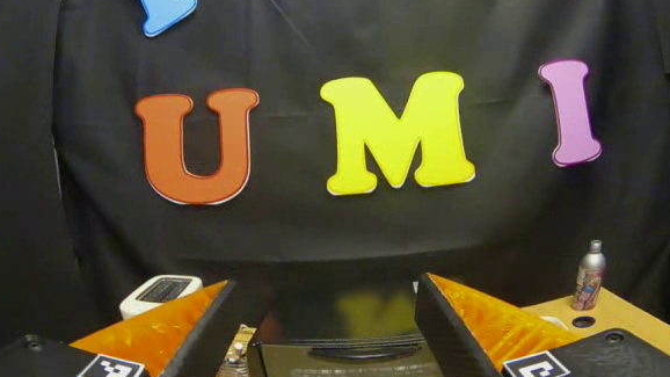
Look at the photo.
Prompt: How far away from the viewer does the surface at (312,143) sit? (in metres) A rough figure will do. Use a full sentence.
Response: Measured from the camera, the surface at (312,143) is 0.78 metres away.

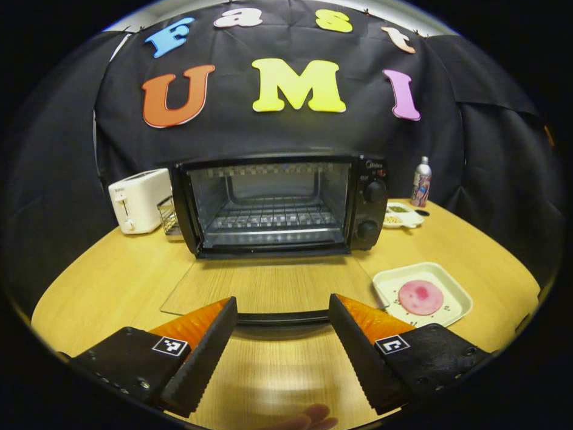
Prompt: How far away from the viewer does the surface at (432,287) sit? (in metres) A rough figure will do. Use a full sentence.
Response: Measured from the camera, the surface at (432,287) is 0.22 metres away.

